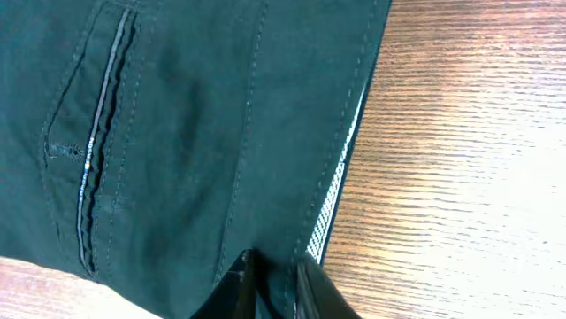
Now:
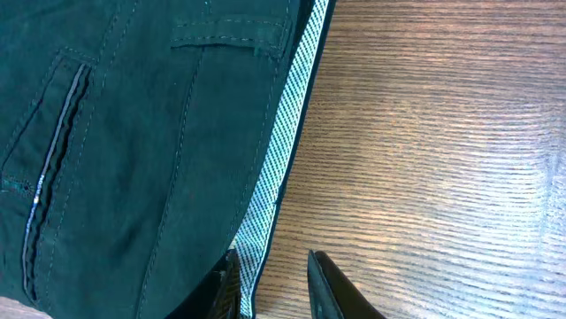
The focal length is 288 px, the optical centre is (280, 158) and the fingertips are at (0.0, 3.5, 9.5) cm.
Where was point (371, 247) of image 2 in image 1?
[454, 209]
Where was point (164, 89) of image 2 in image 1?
[227, 27]
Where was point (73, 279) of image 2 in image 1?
[138, 245]
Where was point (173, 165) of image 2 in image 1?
[244, 116]
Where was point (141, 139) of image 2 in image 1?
[203, 88]
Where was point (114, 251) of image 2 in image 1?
[183, 212]
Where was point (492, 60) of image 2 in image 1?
out of view
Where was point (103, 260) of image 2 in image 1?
[171, 223]
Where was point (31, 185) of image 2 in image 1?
[80, 149]
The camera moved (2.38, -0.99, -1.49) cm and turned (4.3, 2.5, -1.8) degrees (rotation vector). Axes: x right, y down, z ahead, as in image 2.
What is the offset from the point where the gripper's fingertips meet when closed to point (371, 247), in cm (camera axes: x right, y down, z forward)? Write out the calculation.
In image 1: (454, 209)
Lens distortion: small
With the camera's turn undone = (454, 209) rotated by (-4.3, -2.5, 1.8) degrees = (438, 235)
Shift in x = 438 - 371 = 67 px
Pixels from centre = 438 - 280 = 158 px
Depth = (focal length * move right - pixels from centre * move ahead) / shift = (288 * 2.38 - 158 * (-1.49)) / 67 = (685.44 - (-235.42)) / 67 = 920.86 / 67 = 13.7 cm
Right of the camera = (x - centre x) * depth / focal length = (371 - 280) * 13.7 / 288 = 4.3 cm
Down from the camera = (y - centre y) * depth / focal length = (247 - 158) * 13.7 / 288 = 4.2 cm
Offset = (right, down, depth) - fingertips = (4.3, 4.2, 13.7) - (0.0, 3.5, 9.5) = (4.3, 0.7, 4.2) cm
If I closed now, would that point be between the fingertips? no
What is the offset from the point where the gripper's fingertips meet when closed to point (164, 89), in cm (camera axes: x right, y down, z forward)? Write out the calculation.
In image 1: (227, 27)
Lens distortion: small
With the camera's turn undone = (227, 27) rotated by (-4.3, -2.5, 1.8) degrees = (219, 50)
Shift in x = 219 - 164 = 55 px
Pixels from centre = 219 - 280 = -61 px
Depth = (focal length * move right - pixels from centre * move ahead) / shift = (288 * 2.38 - (-61) * (-1.49)) / 55 = (685.44 - 90.89) / 55 = 594.55 / 55 = 10.8 cm
Right of the camera = (x - centre x) * depth / focal length = (164 - 280) * 10.8 / 288 = -4.4 cm
Down from the camera = (y - centre y) * depth / focal length = (89 - 158) * 10.8 / 288 = -2.6 cm
Offset = (right, down, depth) - fingertips = (-4.4, -2.6, 10.8) - (0.0, 3.5, 9.5) = (-4.4, -6.1, 1.3) cm
If I closed now, would that point be between the fingertips? no
